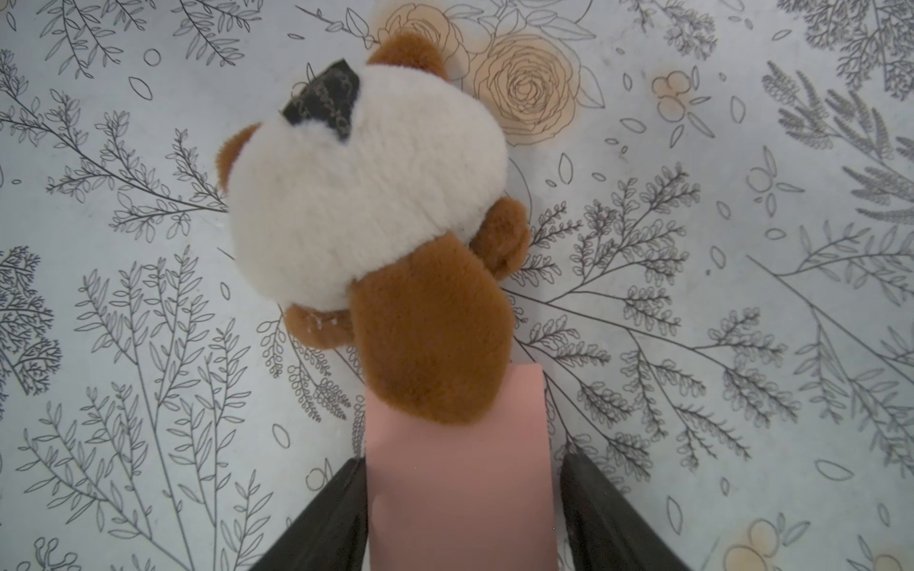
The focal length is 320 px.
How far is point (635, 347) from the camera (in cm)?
10.1
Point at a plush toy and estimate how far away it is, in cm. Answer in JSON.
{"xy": [366, 207], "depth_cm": 7.2}
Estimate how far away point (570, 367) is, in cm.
10.1
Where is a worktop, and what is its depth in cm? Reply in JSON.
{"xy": [148, 345], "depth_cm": 10.3}
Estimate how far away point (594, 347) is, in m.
0.101
